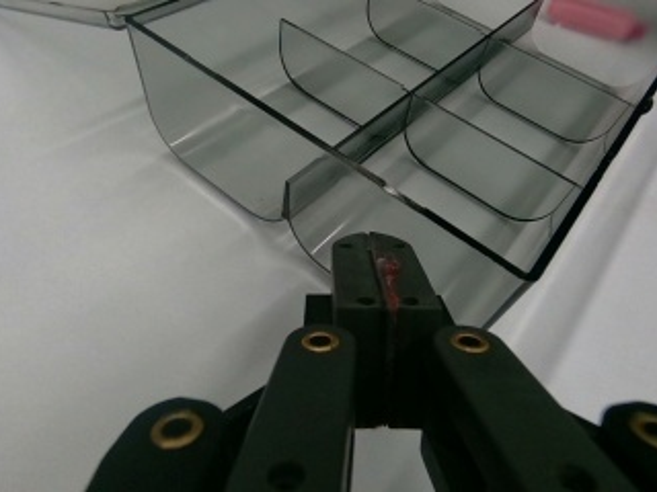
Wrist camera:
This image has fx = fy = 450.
What's the depth of the surface at (x=311, y=439) in this frame? In inches, please. 2 inches
Which one is less deep in the scene, the surface at (x=413, y=408) or the surface at (x=288, y=429)? the surface at (x=288, y=429)
Could you work out the distance between the surface at (x=288, y=429) and the surface at (x=639, y=419)? In inches, please. 2 inches
When you look at this picture and think about how far things are from the camera, which would you say is nearer, the surface at (x=573, y=460) or the surface at (x=432, y=318)? the surface at (x=573, y=460)
